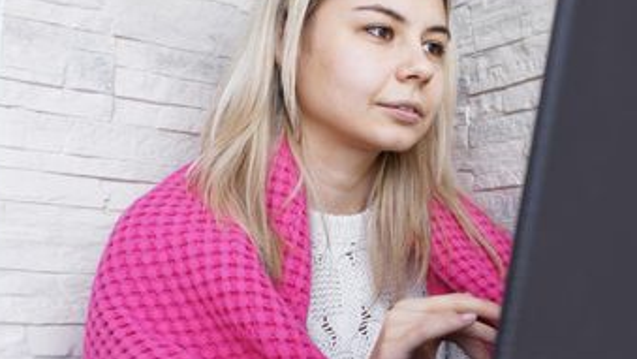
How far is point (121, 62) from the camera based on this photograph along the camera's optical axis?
3.80ft

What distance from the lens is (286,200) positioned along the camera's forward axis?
1004mm

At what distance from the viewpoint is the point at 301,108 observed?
3.66 feet

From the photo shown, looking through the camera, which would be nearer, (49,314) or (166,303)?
(166,303)

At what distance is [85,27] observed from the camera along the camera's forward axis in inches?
44.8

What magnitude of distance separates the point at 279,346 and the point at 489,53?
1.82 feet

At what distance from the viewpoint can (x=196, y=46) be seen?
123 cm

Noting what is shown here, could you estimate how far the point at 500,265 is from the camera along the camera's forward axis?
105 cm

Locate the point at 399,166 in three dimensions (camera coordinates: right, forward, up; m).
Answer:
(0.11, 1.19, 0.02)

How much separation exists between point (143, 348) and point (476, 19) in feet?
2.16

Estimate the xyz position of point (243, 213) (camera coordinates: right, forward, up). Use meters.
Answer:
(-0.08, 0.97, -0.04)

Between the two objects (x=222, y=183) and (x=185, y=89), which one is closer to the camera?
(x=222, y=183)

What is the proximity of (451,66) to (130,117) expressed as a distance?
429 millimetres

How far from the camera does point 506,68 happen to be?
114cm

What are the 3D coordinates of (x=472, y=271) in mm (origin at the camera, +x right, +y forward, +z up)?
(190, 1047, -114)

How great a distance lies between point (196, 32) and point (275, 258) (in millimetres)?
412

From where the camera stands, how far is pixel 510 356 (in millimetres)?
405

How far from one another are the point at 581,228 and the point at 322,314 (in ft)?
2.09

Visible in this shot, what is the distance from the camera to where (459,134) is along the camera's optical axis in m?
1.22

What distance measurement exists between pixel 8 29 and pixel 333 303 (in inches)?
20.3
